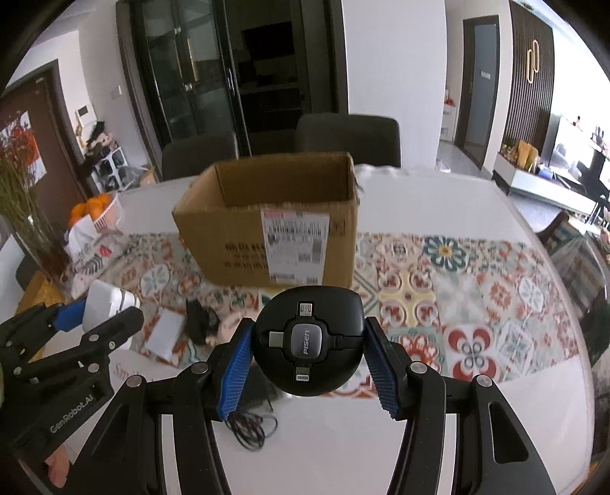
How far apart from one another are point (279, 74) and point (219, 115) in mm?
1811

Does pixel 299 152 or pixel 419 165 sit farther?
pixel 419 165

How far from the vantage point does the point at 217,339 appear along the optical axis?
0.279 m

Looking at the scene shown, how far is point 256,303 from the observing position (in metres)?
0.347

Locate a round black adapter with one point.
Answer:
(308, 341)

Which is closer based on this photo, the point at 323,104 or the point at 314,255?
the point at 314,255

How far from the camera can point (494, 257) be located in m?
0.359

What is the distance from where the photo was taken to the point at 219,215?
0.256 metres

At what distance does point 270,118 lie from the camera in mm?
2890

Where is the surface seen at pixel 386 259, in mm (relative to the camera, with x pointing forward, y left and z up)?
(385, -132, 6)

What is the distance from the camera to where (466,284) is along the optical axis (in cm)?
33.0

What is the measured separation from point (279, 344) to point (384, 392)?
0.050 m

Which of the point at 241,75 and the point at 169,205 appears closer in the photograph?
the point at 169,205

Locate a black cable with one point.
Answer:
(252, 427)

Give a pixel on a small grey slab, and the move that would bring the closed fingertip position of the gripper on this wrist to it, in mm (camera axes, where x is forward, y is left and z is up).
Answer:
(164, 333), offset (170, 221, -73)

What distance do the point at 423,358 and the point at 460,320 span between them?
3.56 inches

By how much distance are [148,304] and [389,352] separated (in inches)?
16.99

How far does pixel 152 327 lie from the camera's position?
0.326m

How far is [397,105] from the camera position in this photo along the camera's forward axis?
3.633 ft

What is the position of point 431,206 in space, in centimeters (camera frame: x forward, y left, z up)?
(47.7, -28.1, 12.7)
